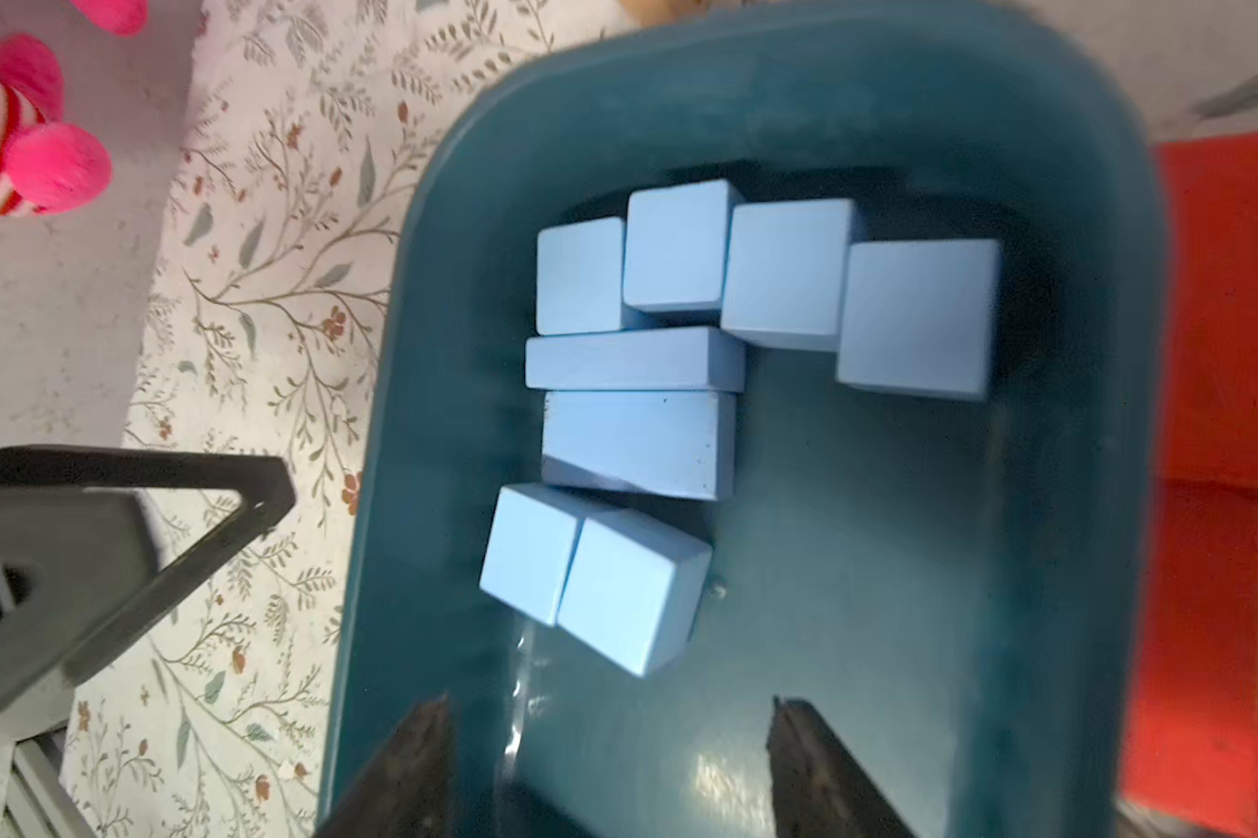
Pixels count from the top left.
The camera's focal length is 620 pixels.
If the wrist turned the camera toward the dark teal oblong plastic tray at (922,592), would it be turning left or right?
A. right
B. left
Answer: A
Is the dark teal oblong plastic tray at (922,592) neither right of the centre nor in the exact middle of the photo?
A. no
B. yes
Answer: A
